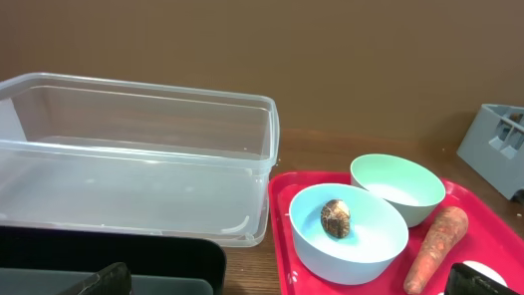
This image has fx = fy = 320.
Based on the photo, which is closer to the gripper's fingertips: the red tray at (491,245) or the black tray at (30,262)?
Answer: black tray
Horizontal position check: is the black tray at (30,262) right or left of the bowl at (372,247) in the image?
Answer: left
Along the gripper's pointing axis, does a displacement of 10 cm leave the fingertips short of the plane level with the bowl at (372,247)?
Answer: yep
